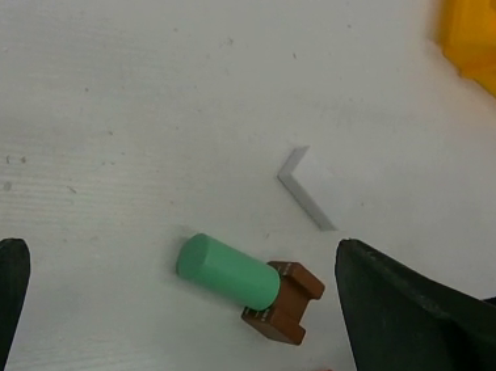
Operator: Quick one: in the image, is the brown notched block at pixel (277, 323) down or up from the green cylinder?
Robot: Down
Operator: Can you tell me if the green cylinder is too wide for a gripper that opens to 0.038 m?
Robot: No
